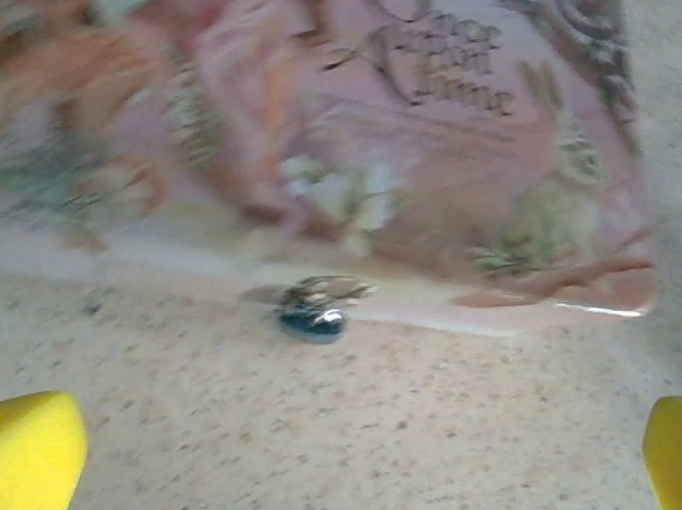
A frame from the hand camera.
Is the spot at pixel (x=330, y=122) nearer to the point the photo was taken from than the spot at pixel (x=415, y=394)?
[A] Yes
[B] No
[A]

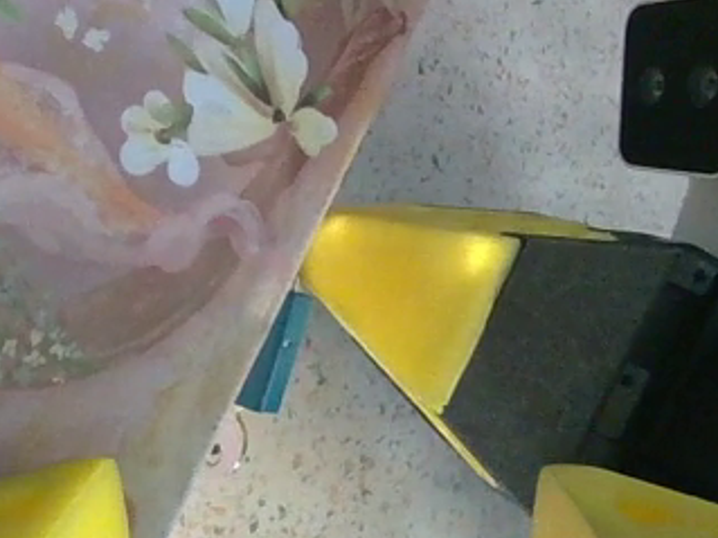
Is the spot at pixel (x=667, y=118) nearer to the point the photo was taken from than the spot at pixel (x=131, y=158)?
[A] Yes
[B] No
[B]

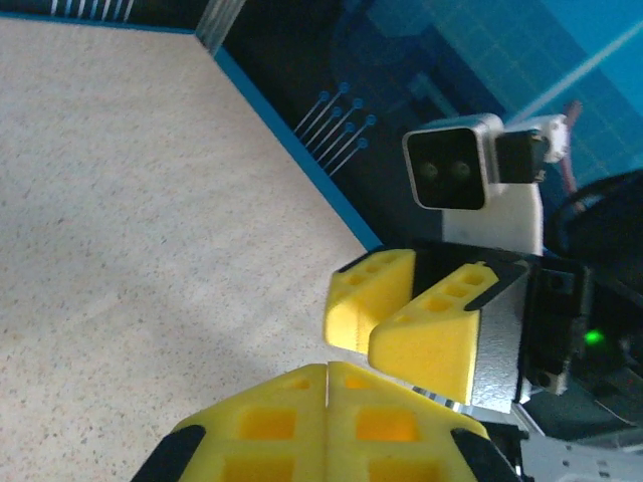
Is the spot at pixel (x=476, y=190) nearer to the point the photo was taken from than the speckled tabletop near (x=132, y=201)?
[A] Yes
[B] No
[A]

